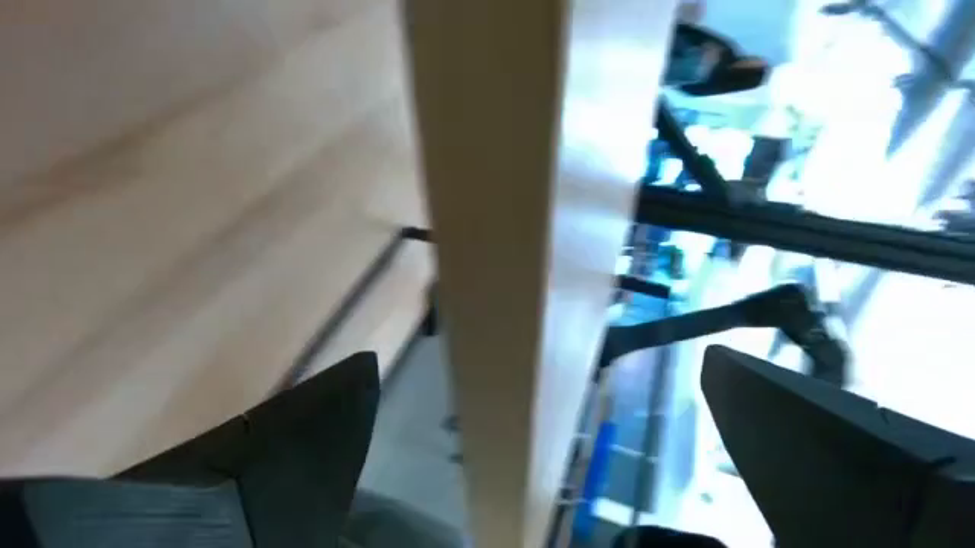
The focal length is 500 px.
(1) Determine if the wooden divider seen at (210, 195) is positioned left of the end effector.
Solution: Yes.
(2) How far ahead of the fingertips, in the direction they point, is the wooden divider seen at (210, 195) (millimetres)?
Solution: 84 mm.
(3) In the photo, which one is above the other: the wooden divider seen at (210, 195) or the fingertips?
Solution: The wooden divider seen at (210, 195).
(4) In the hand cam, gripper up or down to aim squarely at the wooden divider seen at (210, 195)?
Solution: Up.
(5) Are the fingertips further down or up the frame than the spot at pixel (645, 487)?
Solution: Up.
